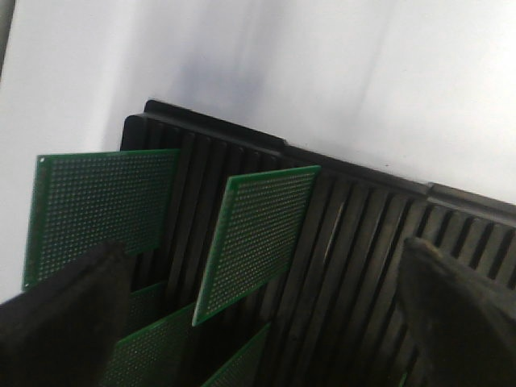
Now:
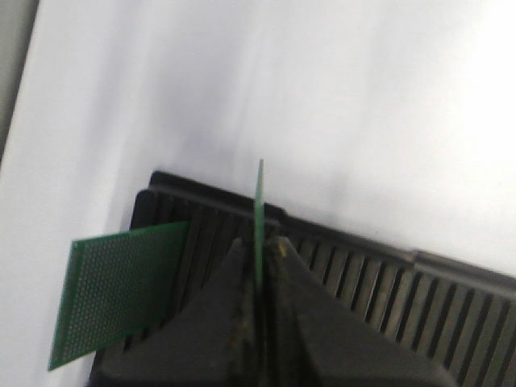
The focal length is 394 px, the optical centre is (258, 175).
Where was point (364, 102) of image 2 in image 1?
[378, 15]
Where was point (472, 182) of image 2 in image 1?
[501, 106]
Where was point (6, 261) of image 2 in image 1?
[6, 194]
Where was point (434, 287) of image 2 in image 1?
[448, 220]
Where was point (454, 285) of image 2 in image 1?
[470, 219]
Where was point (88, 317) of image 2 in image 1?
[65, 239]
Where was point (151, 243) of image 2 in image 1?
[135, 167]
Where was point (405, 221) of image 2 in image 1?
[420, 152]
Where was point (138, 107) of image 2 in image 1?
[129, 29]
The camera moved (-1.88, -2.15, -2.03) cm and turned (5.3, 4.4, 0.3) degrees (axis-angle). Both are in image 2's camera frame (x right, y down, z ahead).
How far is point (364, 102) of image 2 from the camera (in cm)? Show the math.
In image 1: (378, 15)
Lens distortion: small
Without the rotation = (378, 15) rotated by (-5.3, -4.4, -0.3) degrees = (342, 58)
Shift in y = 58 - 102 = -44 px
Pixels from centre = 58 - 175 = -117 px
Depth = (focal length * move down - pixels from centre * move ahead) / shift = (394 * (-2.15) - (-117) * (-2.03)) / (-44) = (-847.1 - 237.51) / (-44) = -1084.61 / (-44) = 24.7 cm
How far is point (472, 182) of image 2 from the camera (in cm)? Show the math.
In image 1: (501, 106)
Lens distortion: small
Without the rotation = (501, 106) rotated by (-5.3, -4.4, -0.3) degrees = (458, 144)
Shift in y = 144 - 182 = -38 px
Pixels from centre = 144 - 175 = -31 px
Depth = (focal length * move down - pixels from centre * move ahead) / shift = (394 * (-2.15) - (-31) * (-2.03)) / (-38) = (-847.1 - 62.93) / (-38) = -910.03 / (-38) = 23.9 cm
